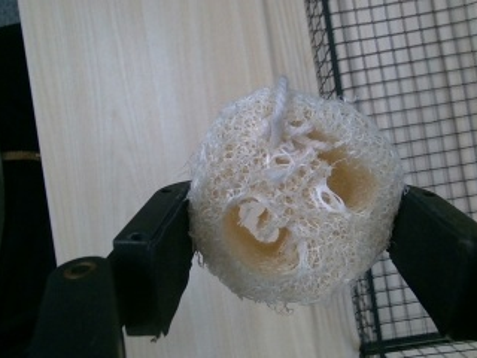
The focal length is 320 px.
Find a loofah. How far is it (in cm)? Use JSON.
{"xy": [294, 194], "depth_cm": 7.5}
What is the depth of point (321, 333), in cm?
26.6
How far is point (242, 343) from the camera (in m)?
0.268
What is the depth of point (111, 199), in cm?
27.4
